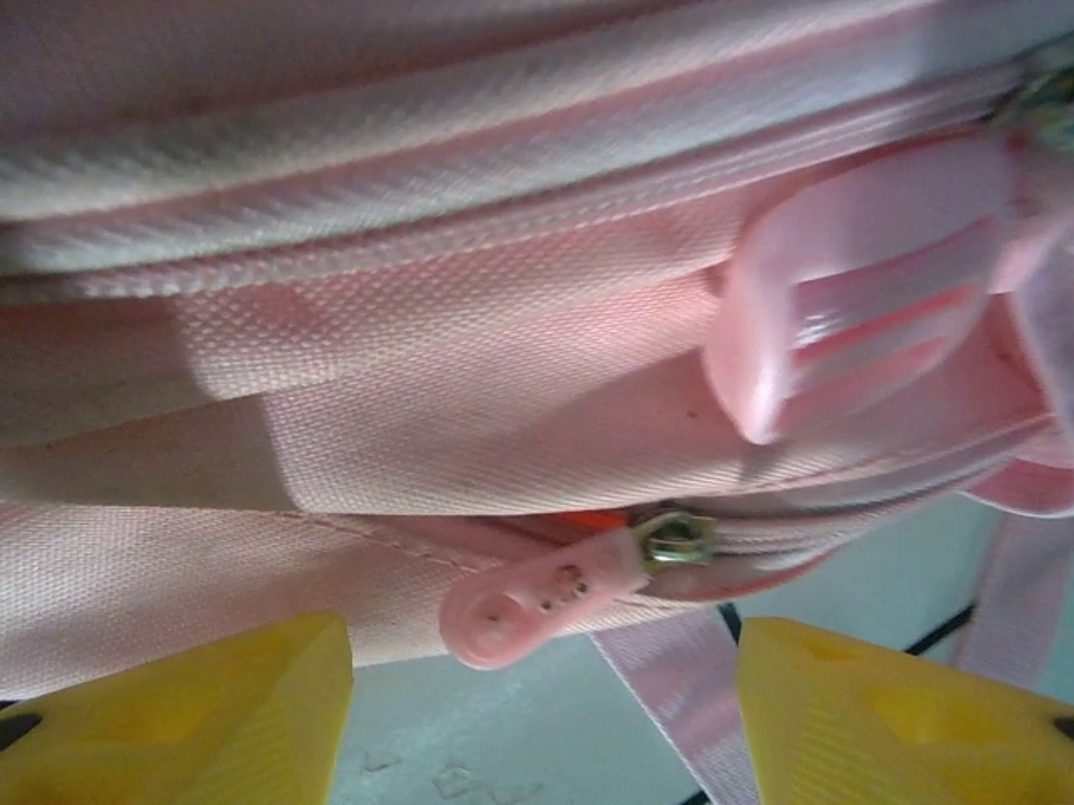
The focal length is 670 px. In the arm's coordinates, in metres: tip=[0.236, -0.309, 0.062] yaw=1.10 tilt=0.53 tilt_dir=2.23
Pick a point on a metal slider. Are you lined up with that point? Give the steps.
Metal slider: at (675, 539)
Going straight down, the gripper lands at: (539, 641)
Offset right in the image ≈ 0.021 m
Offset up in the image ≈ 0.014 m
Image right, in the arm's axes = (cos(yaw), sin(yaw)) = (cos(1.10), sin(1.10)) = (0.454, 0.891)
Image up, in the arm's axes = (-sin(yaw), cos(yaw)) = (-0.891, 0.454)
Move = offset right × image right + offset up × image up = 0.021 × (0.454, 0.891) + 0.014 × (-0.891, 0.454) = (-0.003, 0.025) m
Target = tip + move = (0.236, -0.309) + (-0.003, 0.025) = (0.233, -0.284) m
Length of the move = √((-0.003)² + 0.025²) = 0.025 m
Lined up (within 0.02 m)? 0.025 ≥ 0.02, so no
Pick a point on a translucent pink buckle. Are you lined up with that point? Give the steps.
Translucent pink buckle: at (848, 287)
Going straight down, the gripper lands at: (539, 641)
Offset right in the image ≈ 0.025 m
Offset up in the image ≈ 0.046 m
Image right, in the arm's axes = (cos(yaw), sin(yaw)) = (cos(1.10), sin(1.10)) = (0.454, 0.891)
Image up, in the arm's axes = (-sin(yaw), cos(yaw)) = (-0.891, 0.454)
Move = offset right × image right + offset up × image up = 0.025 × (0.454, 0.891) + 0.046 × (-0.891, 0.454) = (-0.030, 0.043) m
Target = tip + move = (0.236, -0.309) + (-0.030, 0.043) = (0.206, -0.266) m
Length of the move = √((-0.030)² + 0.043²) = 0.052 m
Lined up (within 0.02 m)? 0.052 ≥ 0.02, so no
